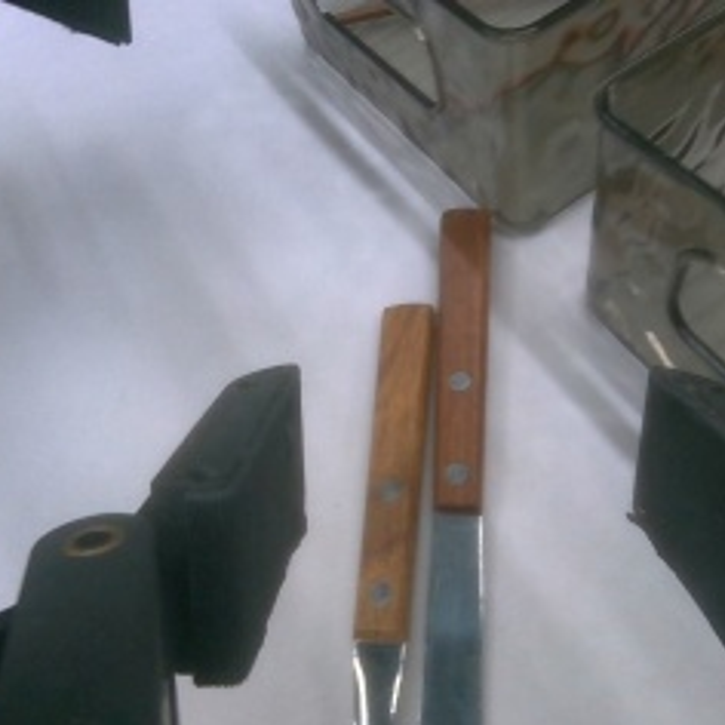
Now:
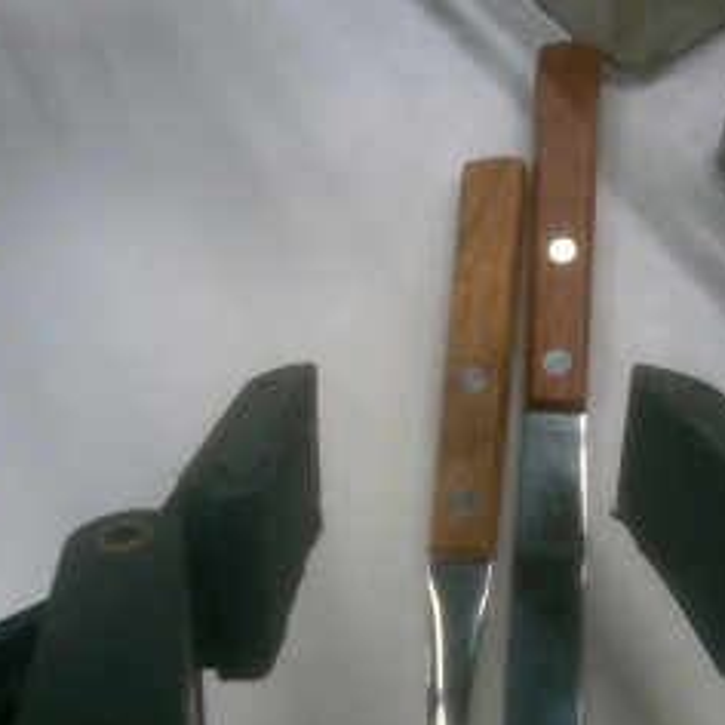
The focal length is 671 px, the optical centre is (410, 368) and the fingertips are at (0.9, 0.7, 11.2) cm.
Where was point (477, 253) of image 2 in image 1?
[392, 385]
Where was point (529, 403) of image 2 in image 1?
[436, 507]
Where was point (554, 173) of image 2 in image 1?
[453, 317]
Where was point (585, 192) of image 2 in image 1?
[477, 331]
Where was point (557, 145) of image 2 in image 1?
[455, 294]
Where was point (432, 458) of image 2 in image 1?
[357, 556]
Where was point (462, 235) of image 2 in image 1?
[381, 369]
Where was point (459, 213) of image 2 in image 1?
[379, 350]
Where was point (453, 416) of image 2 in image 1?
[372, 522]
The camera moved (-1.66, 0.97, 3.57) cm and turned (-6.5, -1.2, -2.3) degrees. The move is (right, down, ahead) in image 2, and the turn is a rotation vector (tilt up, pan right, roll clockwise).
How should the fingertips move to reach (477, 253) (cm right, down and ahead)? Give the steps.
In image 1: (392, 385)
Lens distortion: small
Corrected for the turn = (392, 385) rotated by (6.5, 1.2, 2.3) degrees = (407, 308)
Disparity in x = 407 − 477 = -70 px
Pixels from centre = 407 − 410 = -3 px
Depth = (focal length × move right − pixels from centre × move ahead) ÷ disparity = (671 × (-1.66) − (-3) × 3.57) ÷ (-70) = (-1113.86 − (-10.71)) ÷ (-70) = -1103.15 ÷ (-70) = 15.8 cm
Right of the camera = (x − centre x) × depth ÷ focal length = (477 − 410) × 15.8 ÷ 671 = 1.6 cm
Down from the camera = (y − centre y) × depth ÷ focal length = (253 − 368) × 15.8 ÷ 671 = -2.7 cm
Offset = (right, down, depth) − fingertips = (1.6, -2.7, 15.8) − (0.9, 0.7, 11.2) = (0.7, -3.4, 4.6) cm
Is that point where the fingertips would close? no
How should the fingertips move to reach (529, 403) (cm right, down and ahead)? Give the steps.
In image 1: (436, 507)
Lens distortion: small
Corrected for the turn = (436, 507) rotated by (6.5, 1.2, 2.3) degrees = (446, 430)
Disparity in x = 446 − 529 = -83 px
Pixels from centre = 446 − 410 = 36 px
Depth = (focal length × move right − pixels from centre × move ahead) ÷ disparity = (671 × (-1.66) − 36 × 3.57) ÷ (-83) = (-1113.86 − 128.52) ÷ (-83) = -1242.38 ÷ (-83) = 15.0 cm
Right of the camera = (x − centre x) × depth ÷ focal length = (529 − 410) × 15.0 ÷ 671 = 2.7 cm
Down from the camera = (y − centre y) × depth ÷ focal length = (403 − 368) × 15.0 ÷ 671 = 0.8 cm
Offset = (right, down, depth) − fingertips = (2.7, 0.8, 15.0) − (0.9, 0.7, 11.2) = (1.8, 0.1, 3.8) cm
Is that point where the fingertips would close? no
